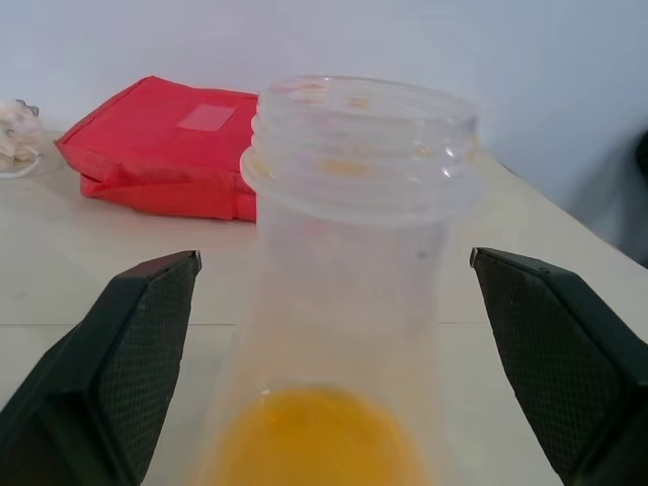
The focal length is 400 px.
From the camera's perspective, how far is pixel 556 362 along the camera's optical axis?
0.226 feet

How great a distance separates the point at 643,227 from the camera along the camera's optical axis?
86.1cm

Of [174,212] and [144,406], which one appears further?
[174,212]

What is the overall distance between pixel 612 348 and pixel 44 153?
562 millimetres

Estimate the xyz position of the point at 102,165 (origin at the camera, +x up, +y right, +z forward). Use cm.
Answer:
(7.4, -20.6, 38.1)

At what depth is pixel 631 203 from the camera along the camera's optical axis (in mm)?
833

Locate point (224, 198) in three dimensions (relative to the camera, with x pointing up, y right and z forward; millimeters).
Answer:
(42, -89, 380)

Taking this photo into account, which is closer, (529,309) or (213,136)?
(529,309)

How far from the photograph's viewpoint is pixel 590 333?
62 millimetres

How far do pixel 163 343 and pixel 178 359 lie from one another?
0.011 meters

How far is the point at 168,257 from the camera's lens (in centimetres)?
9.7

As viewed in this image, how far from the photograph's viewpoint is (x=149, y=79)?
1.652 feet

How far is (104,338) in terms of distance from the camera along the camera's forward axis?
2.38 inches

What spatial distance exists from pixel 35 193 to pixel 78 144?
0.089 meters

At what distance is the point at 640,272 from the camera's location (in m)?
0.342

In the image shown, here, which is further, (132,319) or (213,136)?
(213,136)

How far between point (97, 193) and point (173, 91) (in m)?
0.181

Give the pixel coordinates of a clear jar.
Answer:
[359, 152]
